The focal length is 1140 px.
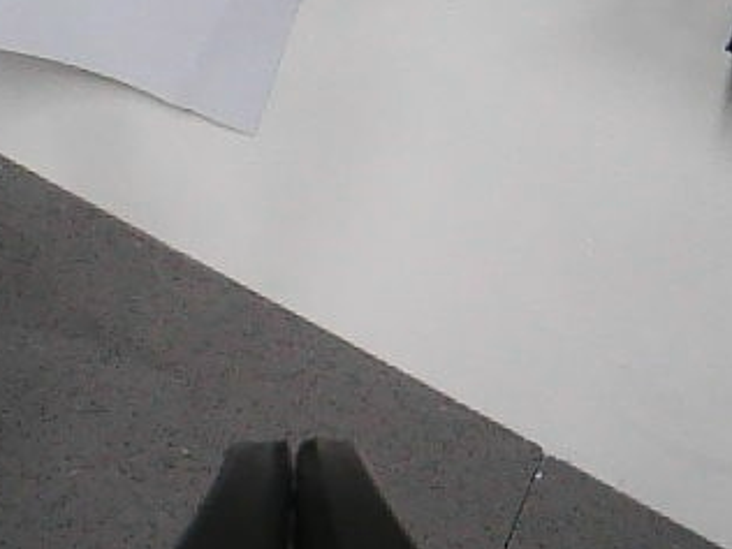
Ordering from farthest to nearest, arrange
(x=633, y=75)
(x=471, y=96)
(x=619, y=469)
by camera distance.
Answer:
(x=619, y=469) → (x=471, y=96) → (x=633, y=75)

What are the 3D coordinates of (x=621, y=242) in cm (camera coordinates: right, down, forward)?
(13.7, -1.8, 62.6)

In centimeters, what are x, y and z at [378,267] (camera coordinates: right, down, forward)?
(0.8, -0.5, 69.7)

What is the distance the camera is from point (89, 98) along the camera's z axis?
0.704 metres

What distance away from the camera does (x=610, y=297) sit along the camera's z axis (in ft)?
2.124

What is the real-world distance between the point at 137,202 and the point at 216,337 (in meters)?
0.102

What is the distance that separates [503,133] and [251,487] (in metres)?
0.528

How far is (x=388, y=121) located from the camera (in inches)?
25.11

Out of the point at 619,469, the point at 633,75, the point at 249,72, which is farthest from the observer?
the point at 619,469

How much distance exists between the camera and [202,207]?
0.721 metres

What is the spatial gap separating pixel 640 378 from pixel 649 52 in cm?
20.0

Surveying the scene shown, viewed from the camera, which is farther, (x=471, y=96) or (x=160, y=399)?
(x=160, y=399)

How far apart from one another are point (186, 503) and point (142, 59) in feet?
0.833

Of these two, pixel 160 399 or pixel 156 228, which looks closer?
pixel 160 399

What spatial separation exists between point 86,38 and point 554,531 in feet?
1.295

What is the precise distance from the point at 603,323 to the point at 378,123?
0.555 ft

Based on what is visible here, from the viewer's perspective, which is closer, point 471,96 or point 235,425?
point 471,96

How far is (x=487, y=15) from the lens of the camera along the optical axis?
0.582m

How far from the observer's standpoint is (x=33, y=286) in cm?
70.9

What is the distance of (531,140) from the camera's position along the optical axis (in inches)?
24.09

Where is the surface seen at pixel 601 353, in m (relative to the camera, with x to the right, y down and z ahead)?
(0.134, 0.044, 0.671)

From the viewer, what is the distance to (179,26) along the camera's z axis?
0.640 m

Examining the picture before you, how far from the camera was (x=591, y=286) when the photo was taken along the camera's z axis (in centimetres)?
64.8
